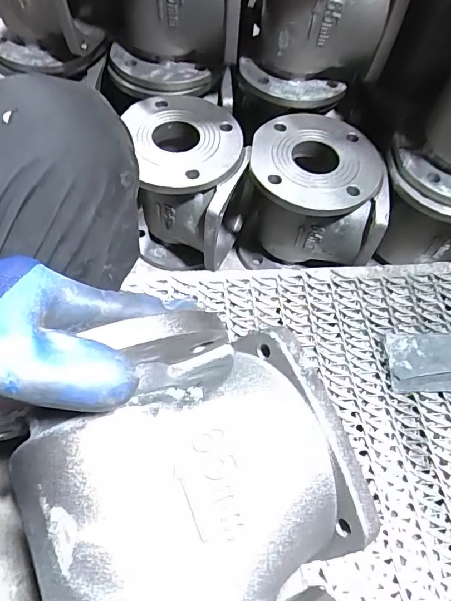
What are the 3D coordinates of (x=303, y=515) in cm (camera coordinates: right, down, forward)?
(4.4, 12.0, 24.0)

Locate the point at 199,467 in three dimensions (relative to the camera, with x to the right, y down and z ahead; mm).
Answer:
(-14, 87, 223)

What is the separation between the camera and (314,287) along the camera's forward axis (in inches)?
18.61

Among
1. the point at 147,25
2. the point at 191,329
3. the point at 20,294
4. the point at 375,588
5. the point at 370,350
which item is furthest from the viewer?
the point at 147,25

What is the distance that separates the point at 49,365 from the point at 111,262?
143 millimetres

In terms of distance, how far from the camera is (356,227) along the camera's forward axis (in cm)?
57.3

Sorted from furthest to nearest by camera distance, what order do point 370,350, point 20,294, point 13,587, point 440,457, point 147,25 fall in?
point 147,25
point 13,587
point 370,350
point 440,457
point 20,294

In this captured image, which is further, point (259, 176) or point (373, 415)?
point (259, 176)

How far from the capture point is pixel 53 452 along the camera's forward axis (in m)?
0.214

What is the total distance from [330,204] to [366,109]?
9.19 inches

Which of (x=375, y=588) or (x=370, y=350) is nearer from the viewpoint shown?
(x=375, y=588)

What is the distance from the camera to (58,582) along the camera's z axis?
206mm

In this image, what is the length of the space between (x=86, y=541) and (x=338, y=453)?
144 millimetres

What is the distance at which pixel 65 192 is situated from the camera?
10.28 inches

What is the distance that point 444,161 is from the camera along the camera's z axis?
21.20 inches

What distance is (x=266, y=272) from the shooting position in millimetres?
478

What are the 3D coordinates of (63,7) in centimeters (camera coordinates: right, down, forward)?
(-20.4, -37.0, 54.1)

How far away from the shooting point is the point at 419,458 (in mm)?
394

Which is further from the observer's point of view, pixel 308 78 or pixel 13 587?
pixel 308 78

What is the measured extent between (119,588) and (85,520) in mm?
34

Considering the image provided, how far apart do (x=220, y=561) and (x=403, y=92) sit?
0.642 meters

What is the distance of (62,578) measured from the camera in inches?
8.04

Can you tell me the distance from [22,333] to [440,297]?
435mm
